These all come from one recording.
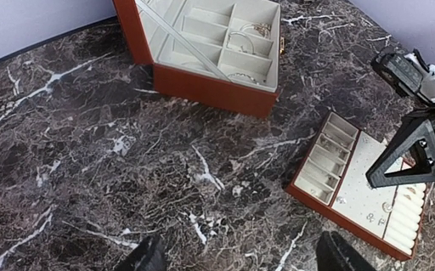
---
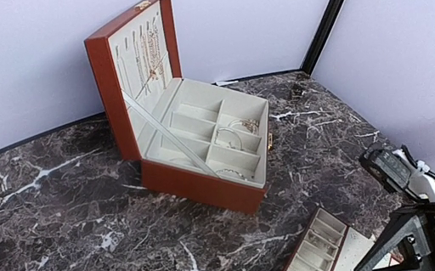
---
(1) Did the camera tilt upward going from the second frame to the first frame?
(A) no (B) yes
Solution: (A) no
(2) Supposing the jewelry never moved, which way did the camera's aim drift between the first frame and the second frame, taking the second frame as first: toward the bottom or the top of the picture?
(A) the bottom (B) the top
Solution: (A) the bottom
